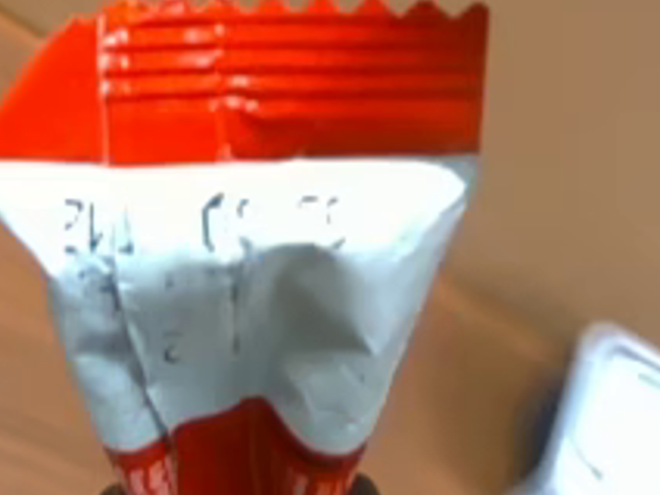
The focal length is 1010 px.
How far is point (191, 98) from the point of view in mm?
77

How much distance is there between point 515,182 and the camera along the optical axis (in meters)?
0.64

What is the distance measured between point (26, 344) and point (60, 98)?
0.49 metres

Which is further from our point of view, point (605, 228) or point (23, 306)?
point (605, 228)

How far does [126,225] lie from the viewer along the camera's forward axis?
0.08m

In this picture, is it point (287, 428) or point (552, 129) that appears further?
point (552, 129)

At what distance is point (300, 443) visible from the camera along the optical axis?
0.264 feet

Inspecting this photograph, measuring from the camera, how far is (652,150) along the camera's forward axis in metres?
0.59

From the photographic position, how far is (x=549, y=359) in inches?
28.67

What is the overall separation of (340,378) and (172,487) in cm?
1.6

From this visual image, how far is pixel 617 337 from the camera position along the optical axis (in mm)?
648

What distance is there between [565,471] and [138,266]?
0.57 metres

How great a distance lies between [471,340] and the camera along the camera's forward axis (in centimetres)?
69.9

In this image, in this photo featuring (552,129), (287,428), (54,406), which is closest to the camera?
(287,428)

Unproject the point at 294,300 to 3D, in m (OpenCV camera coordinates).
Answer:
(-0.003, 0.004, 0.078)

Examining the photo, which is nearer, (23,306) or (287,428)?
(287,428)

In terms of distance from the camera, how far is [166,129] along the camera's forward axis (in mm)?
77

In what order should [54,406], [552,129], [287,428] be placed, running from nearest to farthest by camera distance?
[287,428], [54,406], [552,129]

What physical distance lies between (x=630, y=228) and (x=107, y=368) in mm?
608

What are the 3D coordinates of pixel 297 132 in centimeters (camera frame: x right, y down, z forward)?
(-0.3, -0.9, 7.8)

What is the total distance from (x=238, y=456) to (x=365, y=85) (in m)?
0.03

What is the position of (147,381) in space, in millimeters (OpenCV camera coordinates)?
(-14, 10, 79)
